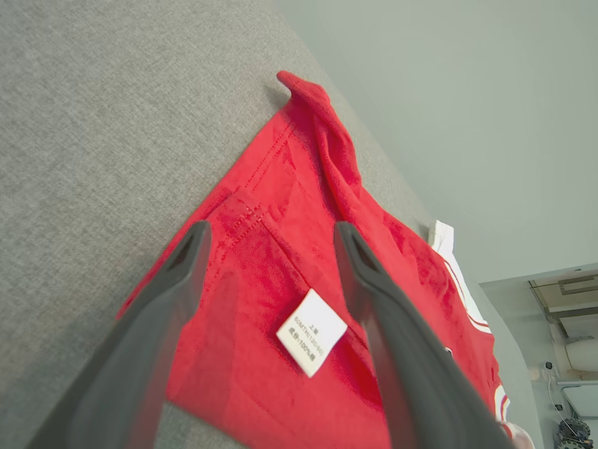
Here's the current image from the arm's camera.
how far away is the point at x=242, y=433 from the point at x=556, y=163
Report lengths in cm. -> The distance separating the point at x=556, y=163 and the point at x=242, y=433 is roughly 74.2 cm.
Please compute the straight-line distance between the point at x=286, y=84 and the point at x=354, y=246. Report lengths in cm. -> Measured point to point, the point at x=286, y=84 and the point at x=354, y=246 are 14.0 cm apart.
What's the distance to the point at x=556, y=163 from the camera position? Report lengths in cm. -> In camera coordinates, the point at x=556, y=163 has a depth of 62.3 cm.
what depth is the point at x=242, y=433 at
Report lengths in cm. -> The scene depth at the point at x=242, y=433 is 12.8 cm.
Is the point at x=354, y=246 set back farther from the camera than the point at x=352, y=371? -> no
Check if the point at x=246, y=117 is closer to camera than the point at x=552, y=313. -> yes
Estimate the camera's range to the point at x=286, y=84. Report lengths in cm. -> The distance from the camera to the point at x=286, y=84 comes out to 19.6 cm.
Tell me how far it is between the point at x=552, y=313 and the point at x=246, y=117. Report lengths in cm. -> The straight-line distance between the point at x=552, y=313 and the point at x=246, y=117 is 445.0 cm.
